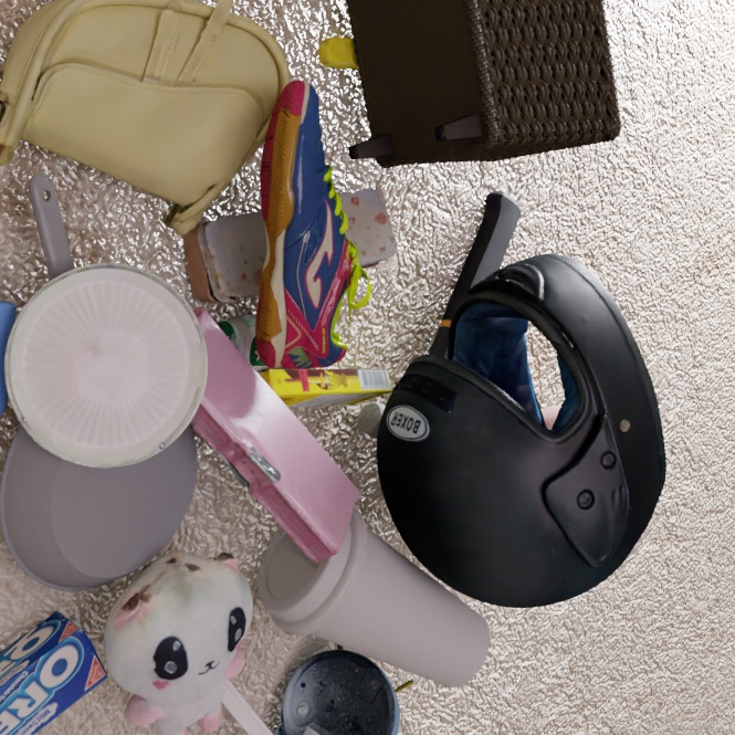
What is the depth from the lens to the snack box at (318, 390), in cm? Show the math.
Edges: (271, 388), (392, 388)
True span across the view: about 11.7 cm
Apparent span = 392 - 271 = 121 px
Focal length: about 1010 px
Distance = focal length * true span / apparent span = 1010 * 11.7 / 121 = 97.7 cm
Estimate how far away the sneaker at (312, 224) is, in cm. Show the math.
Edges: (307, 82), (296, 368)
True span across the view: about 24.2 cm
Apparent span = sqrt((307 - 296)^2 + (368 - 82)^2) = 286 px
Distance = focal length * true span / apparent span = 1010 * 24.2 / 286 = 85.5 cm
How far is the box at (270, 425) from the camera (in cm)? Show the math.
Edges: (196, 318), (356, 505)
True span across the view: about 21.2 cm
Apparent span = sqrt((356 - 196)^2 + (505 - 318)^2) = 246 px
Distance = focal length * true span / apparent span = 1010 * 21.2 / 246 = 87.0 cm
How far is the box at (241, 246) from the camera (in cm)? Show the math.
Edges: (186, 269), (392, 228)
True span across the view: about 19.7 cm
Apparent span = sqrt((392 - 186)^2 + (269 - 228)^2) = 210 px
Distance = focal length * true span / apparent span = 1010 * 19.7 / 210 = 94.7 cm
